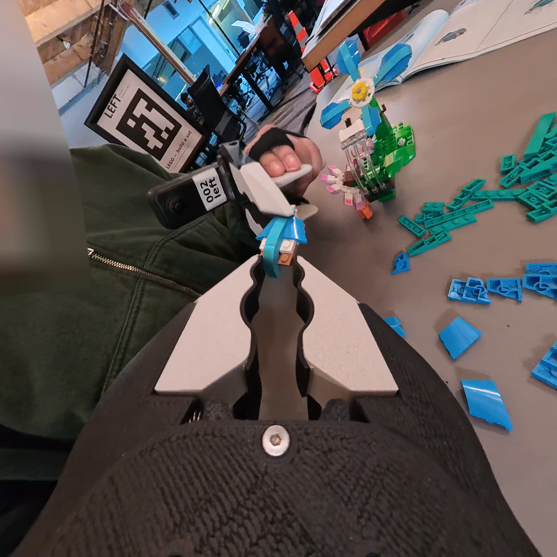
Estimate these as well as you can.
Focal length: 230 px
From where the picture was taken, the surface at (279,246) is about 5.8 inches away.
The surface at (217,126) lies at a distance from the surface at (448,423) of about 118.7 inches.
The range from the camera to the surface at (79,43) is 188.5 inches.
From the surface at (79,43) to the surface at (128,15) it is 56.7 inches.
